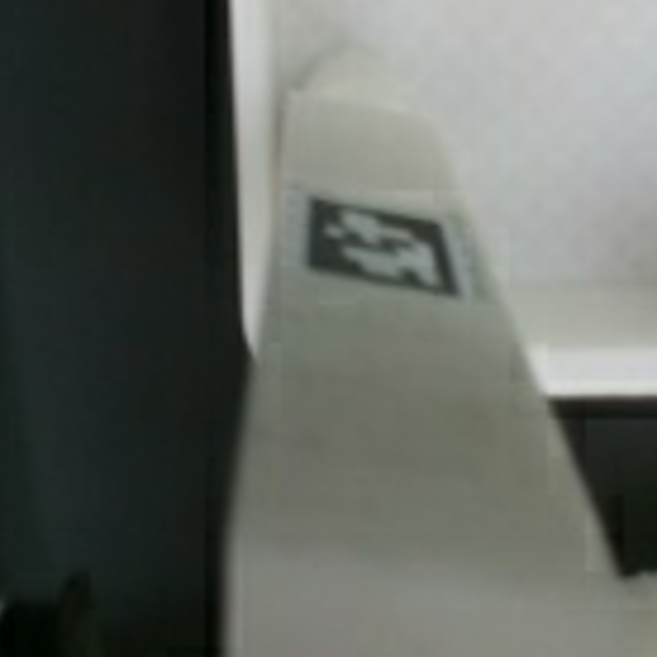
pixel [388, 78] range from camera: 18.6 centimeters
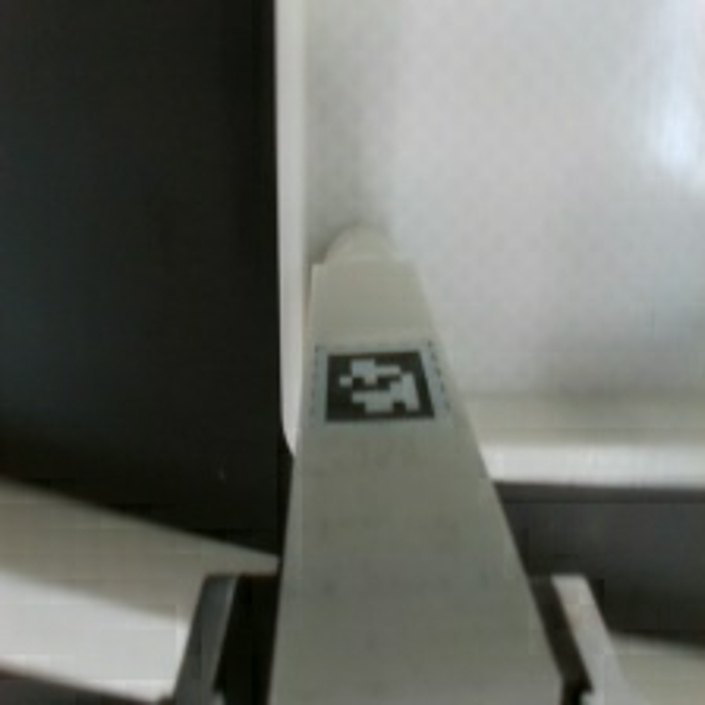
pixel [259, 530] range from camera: 19.7 centimeters
